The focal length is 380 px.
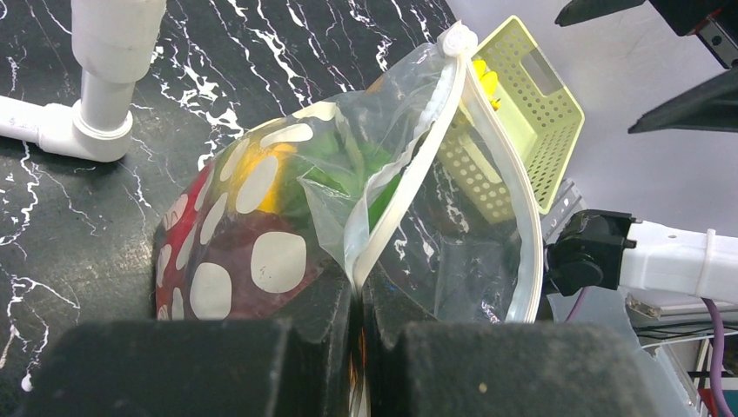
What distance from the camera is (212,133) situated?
1.103 feet

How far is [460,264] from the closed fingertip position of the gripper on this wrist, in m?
0.10

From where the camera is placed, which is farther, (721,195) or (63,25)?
(721,195)

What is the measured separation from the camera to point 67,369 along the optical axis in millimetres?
31

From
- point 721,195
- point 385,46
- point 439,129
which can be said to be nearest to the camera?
point 439,129

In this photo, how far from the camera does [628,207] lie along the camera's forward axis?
0.65 metres

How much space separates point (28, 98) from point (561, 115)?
0.70 m

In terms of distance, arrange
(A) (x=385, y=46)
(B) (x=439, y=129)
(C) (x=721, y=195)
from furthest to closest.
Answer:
(C) (x=721, y=195) > (A) (x=385, y=46) > (B) (x=439, y=129)

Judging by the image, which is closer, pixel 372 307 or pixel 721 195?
pixel 372 307

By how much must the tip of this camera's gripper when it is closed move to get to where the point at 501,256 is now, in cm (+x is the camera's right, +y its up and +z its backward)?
(8.2, -0.8, -6.5)

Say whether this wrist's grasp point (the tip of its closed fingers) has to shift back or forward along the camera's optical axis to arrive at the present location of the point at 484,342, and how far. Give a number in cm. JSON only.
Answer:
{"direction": "back", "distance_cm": 11.7}

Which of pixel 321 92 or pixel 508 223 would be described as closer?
pixel 508 223

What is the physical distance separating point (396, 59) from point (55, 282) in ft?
1.50

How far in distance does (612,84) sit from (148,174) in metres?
0.66

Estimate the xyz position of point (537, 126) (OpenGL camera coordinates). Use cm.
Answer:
(31.5, 15.5, -67.3)

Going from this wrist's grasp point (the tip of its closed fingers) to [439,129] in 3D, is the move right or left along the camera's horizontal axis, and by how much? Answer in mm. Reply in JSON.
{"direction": "right", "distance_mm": 33}

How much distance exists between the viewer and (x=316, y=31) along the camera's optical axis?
1.481 feet

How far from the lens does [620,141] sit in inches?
24.30

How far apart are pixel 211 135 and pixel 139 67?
0.485 ft

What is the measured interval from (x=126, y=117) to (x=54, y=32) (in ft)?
0.41

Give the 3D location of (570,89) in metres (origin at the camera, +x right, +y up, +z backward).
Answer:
(0.353, 0.208, -0.632)

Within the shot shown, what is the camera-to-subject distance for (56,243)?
0.25m

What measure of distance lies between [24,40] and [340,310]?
34.4cm

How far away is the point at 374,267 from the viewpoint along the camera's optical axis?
116 mm

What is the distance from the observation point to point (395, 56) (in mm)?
524

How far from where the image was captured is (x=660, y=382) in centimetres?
66.1

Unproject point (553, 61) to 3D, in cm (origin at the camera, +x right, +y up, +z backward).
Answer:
(32.3, 25.5, -62.8)
